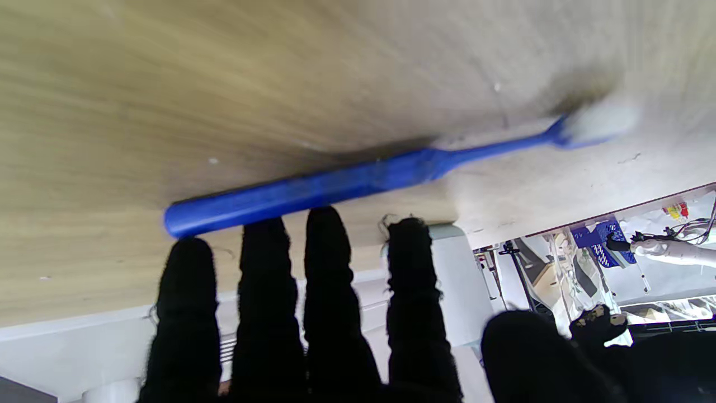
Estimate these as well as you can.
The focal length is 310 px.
[INFO] pixel x=465, y=303 vs pixel x=546, y=305 farther: pixel x=546, y=305
[INFO] pixel x=187, y=100 z-depth: 7.3 cm
[INFO] distance from camera to pixel x=210, y=112: 7.9 cm
[INFO] shallower of pixel x=453, y=136 and pixel x=338, y=60: pixel x=338, y=60
[INFO] pixel x=455, y=249 camera range: 30.9 cm
[INFO] 3D dist pixel x=546, y=305 to pixel x=453, y=136: 145.5 cm
